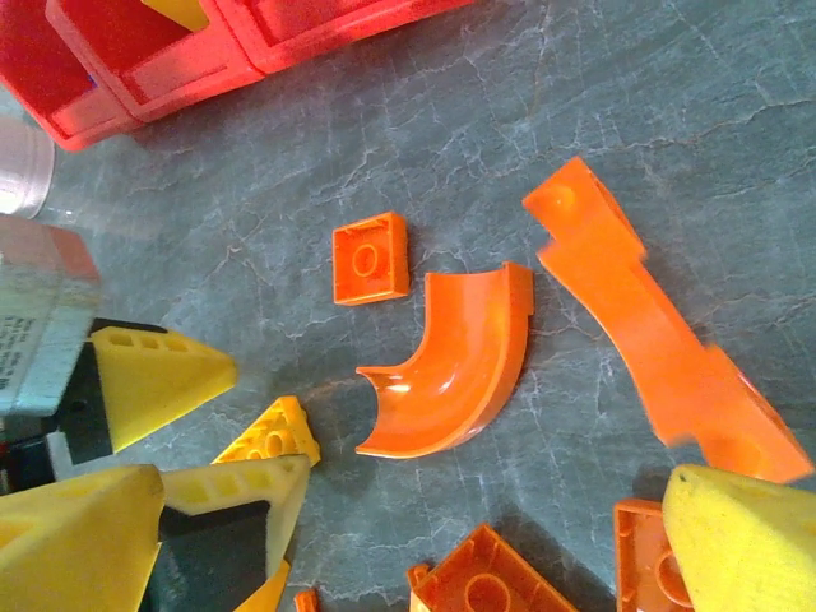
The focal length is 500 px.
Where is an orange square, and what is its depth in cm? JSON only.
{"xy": [370, 245], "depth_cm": 19.8}
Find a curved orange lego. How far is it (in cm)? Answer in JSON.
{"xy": [437, 398], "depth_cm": 17.1}
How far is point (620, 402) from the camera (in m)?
0.147
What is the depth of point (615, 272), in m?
0.122
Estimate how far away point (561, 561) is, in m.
0.152
